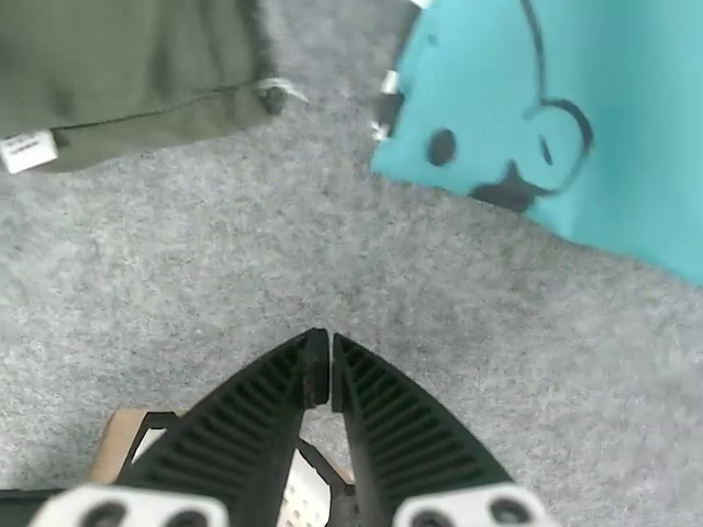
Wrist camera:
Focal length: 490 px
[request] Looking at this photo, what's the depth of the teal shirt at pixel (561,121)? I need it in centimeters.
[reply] 15.1 cm
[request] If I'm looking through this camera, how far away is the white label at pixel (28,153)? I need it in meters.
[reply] 0.189 m
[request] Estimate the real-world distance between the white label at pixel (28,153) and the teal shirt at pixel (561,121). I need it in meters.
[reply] 0.192 m
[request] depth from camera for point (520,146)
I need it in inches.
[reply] 6.0 in
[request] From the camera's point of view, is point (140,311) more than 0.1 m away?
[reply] Yes
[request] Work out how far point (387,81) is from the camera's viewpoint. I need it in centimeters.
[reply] 17.1 cm
